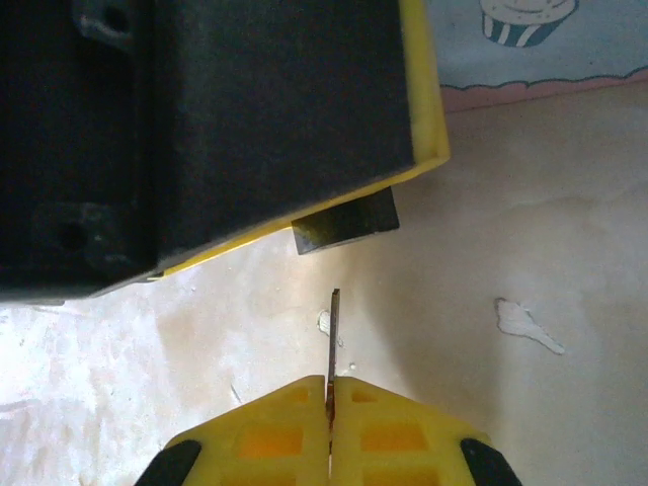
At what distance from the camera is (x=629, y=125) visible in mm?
85

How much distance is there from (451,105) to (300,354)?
3.34 inches

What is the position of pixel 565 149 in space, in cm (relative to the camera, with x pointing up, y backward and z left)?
(2.3, -9.2, -5.6)

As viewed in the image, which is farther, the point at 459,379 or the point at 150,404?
the point at 150,404

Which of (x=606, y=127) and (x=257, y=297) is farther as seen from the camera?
(x=257, y=297)

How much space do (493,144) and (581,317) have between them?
48mm

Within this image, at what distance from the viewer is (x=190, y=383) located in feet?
0.49

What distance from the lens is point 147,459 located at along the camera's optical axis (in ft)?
0.49

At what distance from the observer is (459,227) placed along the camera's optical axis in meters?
0.10

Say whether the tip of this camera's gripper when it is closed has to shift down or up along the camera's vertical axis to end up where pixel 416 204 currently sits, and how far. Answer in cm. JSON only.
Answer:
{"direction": "up", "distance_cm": 4.7}

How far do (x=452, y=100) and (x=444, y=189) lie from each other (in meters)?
0.03

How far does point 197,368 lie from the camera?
5.85 inches

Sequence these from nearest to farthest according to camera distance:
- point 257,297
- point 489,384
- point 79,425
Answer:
point 489,384 → point 257,297 → point 79,425

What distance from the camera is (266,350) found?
13.0cm

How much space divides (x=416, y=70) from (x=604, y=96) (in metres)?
0.06

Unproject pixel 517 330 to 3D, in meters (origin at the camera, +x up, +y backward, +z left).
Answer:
(-0.018, -0.086, -0.042)

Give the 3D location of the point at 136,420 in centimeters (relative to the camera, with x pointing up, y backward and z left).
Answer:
(-7.2, -16.3, 7.8)

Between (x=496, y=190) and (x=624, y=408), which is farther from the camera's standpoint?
(x=496, y=190)

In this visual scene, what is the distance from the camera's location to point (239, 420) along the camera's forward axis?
7.0 centimetres

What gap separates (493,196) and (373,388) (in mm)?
55

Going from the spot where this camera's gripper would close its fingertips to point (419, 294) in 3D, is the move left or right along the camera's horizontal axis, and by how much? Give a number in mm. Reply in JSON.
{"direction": "right", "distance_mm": 24}

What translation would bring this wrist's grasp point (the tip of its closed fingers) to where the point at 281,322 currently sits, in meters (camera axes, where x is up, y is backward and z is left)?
(0.011, -0.036, 0.014)

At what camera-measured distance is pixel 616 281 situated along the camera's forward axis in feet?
0.26

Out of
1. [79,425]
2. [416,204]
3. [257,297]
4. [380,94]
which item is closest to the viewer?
[380,94]

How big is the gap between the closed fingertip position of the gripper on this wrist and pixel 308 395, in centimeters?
1.4

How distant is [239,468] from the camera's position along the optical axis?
0.191 feet

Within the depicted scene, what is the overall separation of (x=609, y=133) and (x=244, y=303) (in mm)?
117
